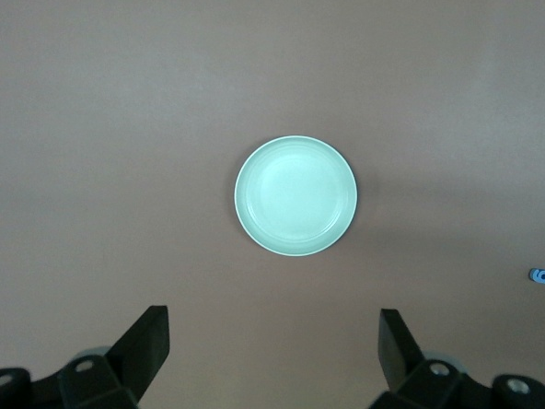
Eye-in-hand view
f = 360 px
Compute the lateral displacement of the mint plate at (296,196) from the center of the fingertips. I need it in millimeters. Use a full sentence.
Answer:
Centering the tool tip on the mint plate at (296,196) calls for a sideways translation of 9 millimetres right.
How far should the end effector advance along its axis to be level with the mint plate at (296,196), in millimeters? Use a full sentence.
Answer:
The axial distance from the jaws to the mint plate at (296,196) is 444 millimetres.
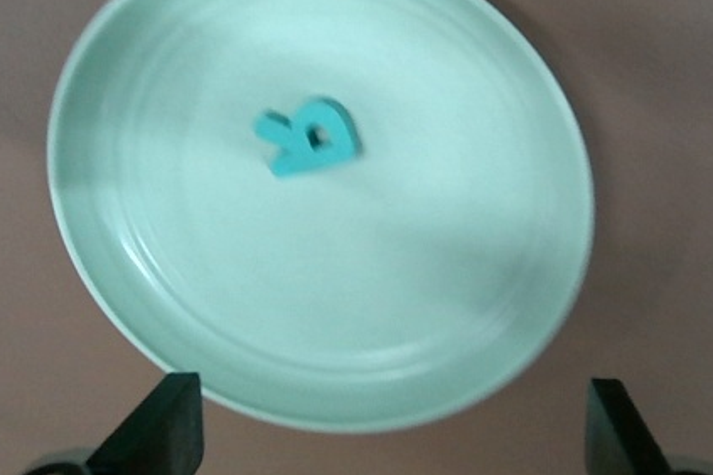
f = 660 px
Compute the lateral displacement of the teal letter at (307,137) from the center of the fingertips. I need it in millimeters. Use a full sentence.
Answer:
Centering the tool tip on the teal letter at (307,137) calls for a sideways translation of 38 millimetres left.
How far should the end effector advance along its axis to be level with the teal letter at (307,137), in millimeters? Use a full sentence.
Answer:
The axial distance from the jaws to the teal letter at (307,137) is 86 millimetres.
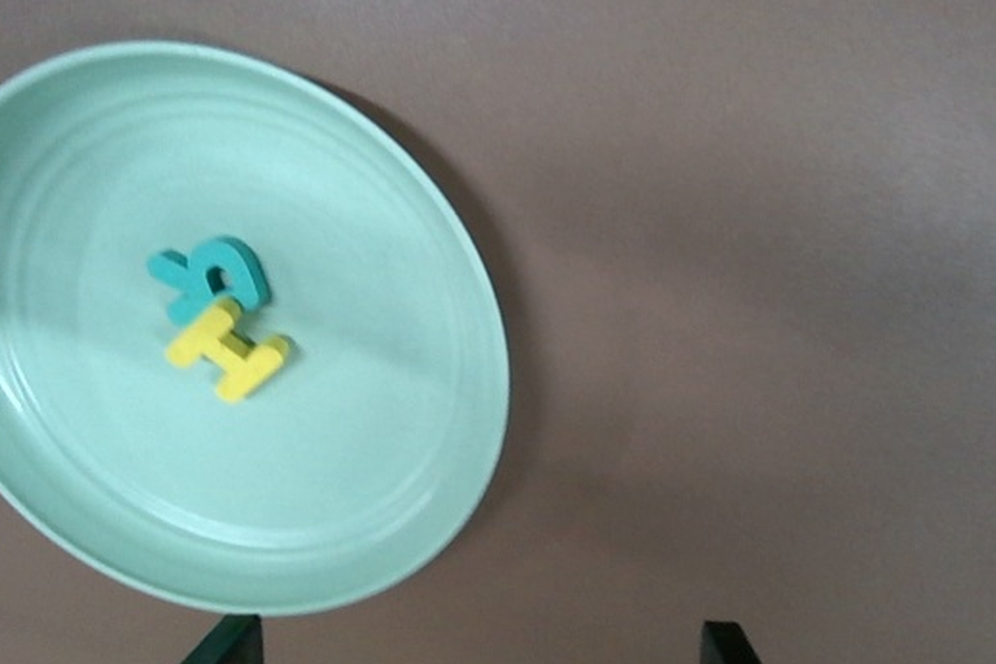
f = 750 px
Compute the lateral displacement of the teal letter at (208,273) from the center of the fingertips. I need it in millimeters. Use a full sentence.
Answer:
Centering the tool tip on the teal letter at (208,273) calls for a sideways translation of 98 millimetres left.
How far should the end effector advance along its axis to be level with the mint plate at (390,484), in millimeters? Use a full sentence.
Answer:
The axial distance from the jaws to the mint plate at (390,484) is 116 millimetres.
